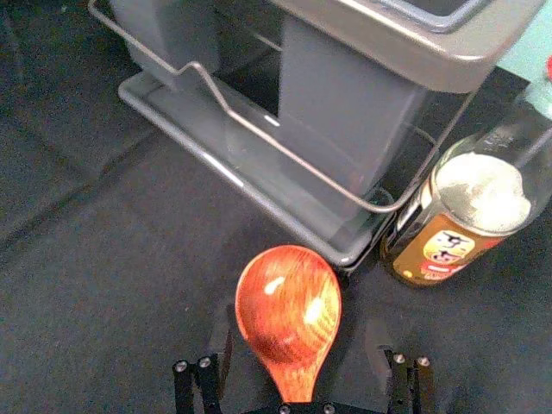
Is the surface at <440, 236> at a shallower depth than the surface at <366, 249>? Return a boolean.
True
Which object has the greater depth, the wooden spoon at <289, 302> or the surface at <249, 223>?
surface at <249, 223>
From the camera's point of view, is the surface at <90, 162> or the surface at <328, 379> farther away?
surface at <90, 162>
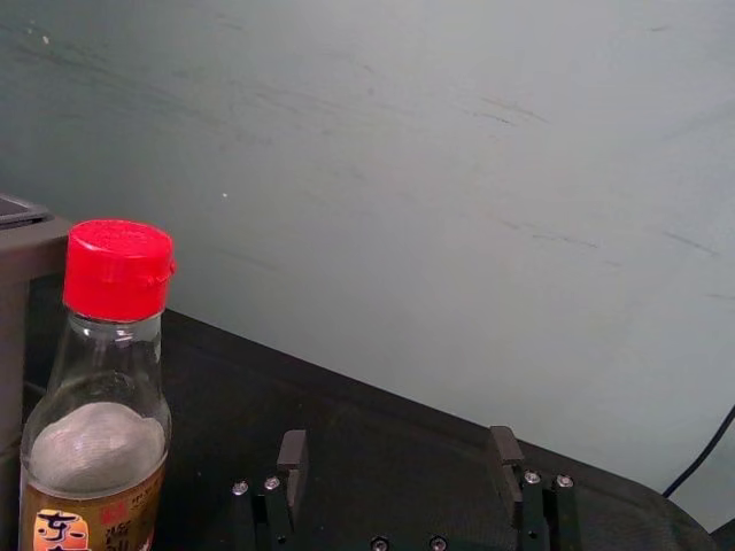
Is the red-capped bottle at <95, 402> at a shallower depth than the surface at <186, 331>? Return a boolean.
True
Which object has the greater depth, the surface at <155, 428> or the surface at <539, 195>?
surface at <539, 195>
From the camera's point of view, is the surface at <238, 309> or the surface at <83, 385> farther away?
surface at <238, 309>
